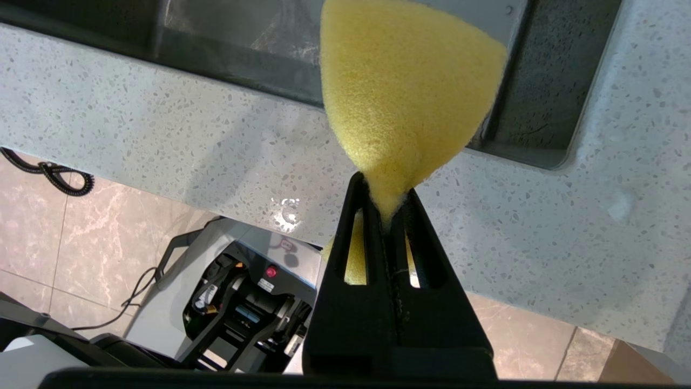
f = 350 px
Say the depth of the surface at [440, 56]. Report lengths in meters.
About 0.099 meters.

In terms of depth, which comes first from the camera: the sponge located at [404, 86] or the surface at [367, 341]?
The surface at [367, 341], it seems.

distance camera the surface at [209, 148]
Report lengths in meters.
Around 0.277 meters.

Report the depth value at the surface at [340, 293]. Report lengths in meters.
Depth: 0.079 meters.

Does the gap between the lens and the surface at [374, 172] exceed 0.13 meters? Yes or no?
No

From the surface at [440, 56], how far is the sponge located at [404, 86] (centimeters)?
1.4 centimeters

